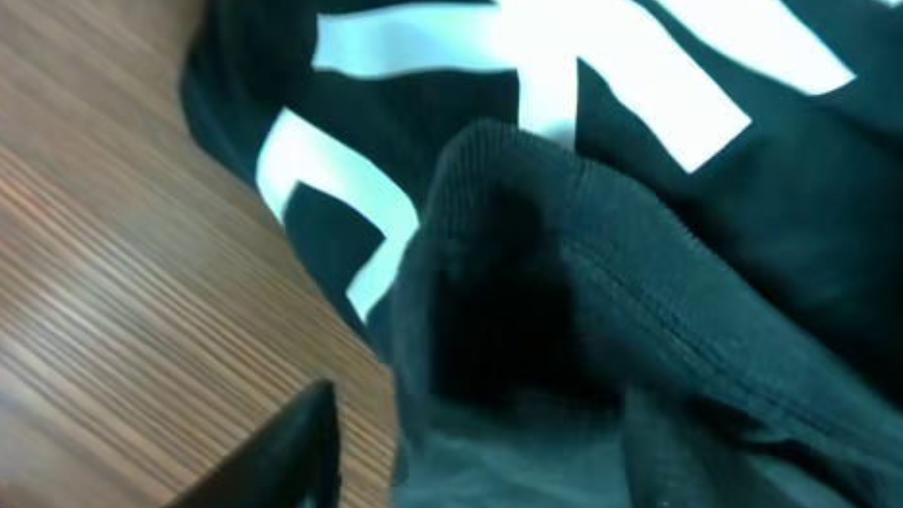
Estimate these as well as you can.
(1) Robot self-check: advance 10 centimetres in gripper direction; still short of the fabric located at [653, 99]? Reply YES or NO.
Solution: NO
